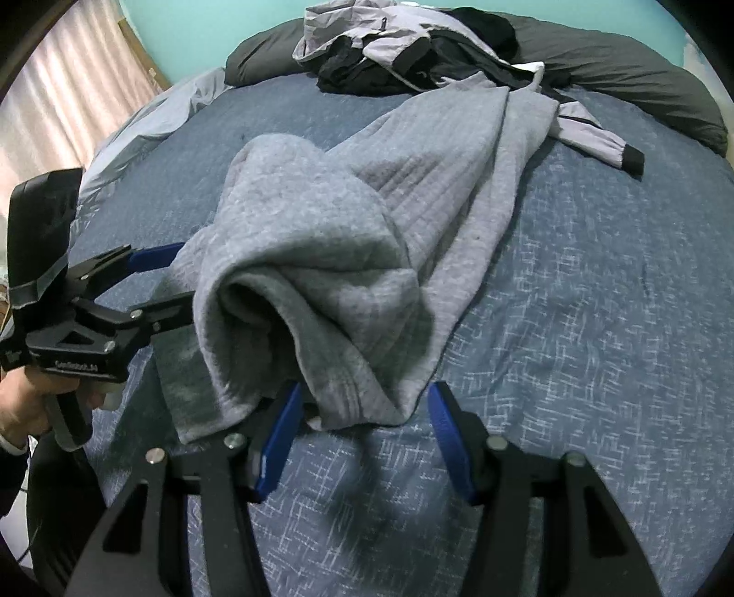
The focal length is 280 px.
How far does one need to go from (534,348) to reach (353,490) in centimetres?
14.8

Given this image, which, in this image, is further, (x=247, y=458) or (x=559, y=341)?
(x=559, y=341)

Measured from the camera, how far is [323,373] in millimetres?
127

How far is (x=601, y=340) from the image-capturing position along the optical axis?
15.2cm

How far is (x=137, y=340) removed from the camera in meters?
0.117

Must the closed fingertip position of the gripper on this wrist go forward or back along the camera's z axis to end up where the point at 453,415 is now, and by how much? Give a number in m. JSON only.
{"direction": "back", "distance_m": 0.041}

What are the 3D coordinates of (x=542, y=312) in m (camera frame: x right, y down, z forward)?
(0.126, -0.004, 0.174)

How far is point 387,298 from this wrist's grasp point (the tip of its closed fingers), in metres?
0.047

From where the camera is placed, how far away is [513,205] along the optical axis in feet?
0.646

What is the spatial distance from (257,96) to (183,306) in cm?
77.5

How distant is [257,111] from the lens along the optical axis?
0.484 metres

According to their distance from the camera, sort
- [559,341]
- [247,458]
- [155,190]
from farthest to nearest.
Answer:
[155,190] > [559,341] > [247,458]

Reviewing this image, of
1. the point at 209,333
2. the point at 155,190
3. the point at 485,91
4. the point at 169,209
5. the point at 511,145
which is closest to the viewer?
the point at 209,333

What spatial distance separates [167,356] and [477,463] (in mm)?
190

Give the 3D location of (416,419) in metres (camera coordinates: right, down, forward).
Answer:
(0.030, 0.062, 0.162)

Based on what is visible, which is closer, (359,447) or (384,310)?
(384,310)

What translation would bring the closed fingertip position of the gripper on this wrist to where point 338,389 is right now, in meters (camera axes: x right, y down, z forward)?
(-0.014, -0.002, 0.003)

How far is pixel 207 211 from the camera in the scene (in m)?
0.314

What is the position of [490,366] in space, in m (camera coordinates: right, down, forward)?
(0.079, 0.031, 0.167)

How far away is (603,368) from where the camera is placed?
0.143 metres

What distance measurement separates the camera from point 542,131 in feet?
0.746

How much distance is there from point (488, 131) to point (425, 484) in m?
0.283

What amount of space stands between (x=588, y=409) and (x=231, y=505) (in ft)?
0.641

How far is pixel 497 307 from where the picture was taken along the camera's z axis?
18.4cm

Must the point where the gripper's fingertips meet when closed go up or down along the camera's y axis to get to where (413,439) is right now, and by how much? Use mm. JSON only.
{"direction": "down", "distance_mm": 36}

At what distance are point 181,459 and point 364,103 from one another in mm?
511

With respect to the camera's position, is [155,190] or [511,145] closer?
[511,145]
